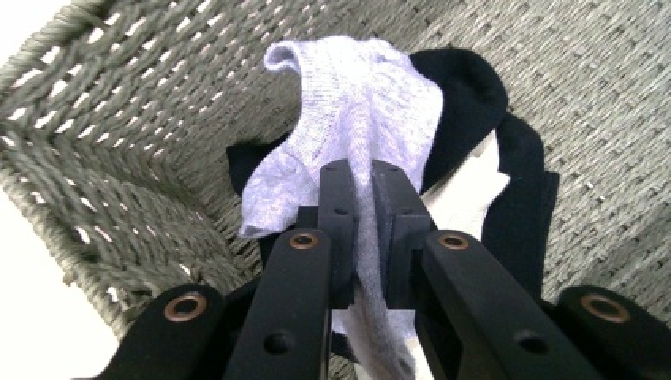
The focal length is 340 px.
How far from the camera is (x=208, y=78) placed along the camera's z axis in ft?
0.587

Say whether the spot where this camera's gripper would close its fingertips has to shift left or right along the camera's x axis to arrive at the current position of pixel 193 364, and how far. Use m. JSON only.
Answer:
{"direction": "left", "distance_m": 0.031}

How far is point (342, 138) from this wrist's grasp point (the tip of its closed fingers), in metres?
0.032

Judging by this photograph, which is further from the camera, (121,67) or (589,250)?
(589,250)

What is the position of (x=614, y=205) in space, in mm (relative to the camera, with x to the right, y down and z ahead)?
(156, 8, 191)

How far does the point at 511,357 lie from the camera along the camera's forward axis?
1.88 inches

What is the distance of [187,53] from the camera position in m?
0.156

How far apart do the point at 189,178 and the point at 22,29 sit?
174 millimetres

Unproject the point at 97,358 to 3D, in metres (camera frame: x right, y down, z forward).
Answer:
(-0.159, 0.112, 0.227)

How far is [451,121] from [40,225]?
17.3cm

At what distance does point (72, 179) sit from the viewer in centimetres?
13.0

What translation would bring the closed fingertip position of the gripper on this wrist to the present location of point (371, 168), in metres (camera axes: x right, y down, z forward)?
(0.002, -0.009, 0.007)

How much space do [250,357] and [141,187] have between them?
0.148 meters

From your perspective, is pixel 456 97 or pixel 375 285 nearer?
pixel 375 285

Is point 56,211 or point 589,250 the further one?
point 589,250

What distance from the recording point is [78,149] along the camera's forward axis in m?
0.146

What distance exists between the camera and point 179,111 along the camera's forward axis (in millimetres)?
184

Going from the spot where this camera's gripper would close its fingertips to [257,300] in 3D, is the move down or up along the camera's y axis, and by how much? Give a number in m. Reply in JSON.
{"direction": "down", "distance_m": 0.017}

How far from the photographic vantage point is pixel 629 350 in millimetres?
51

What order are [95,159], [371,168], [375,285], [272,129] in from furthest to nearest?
[272,129] > [95,159] > [371,168] > [375,285]

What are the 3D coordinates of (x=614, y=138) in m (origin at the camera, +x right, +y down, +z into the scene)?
(0.158, -0.029, 0.193)

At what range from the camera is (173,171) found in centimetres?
21.3

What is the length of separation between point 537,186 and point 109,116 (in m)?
0.213

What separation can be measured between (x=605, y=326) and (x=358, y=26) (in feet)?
0.674

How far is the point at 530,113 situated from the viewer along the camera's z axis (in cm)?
20.0

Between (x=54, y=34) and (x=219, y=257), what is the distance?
0.385 ft

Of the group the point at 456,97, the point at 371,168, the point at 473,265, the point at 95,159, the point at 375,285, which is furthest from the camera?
the point at 456,97
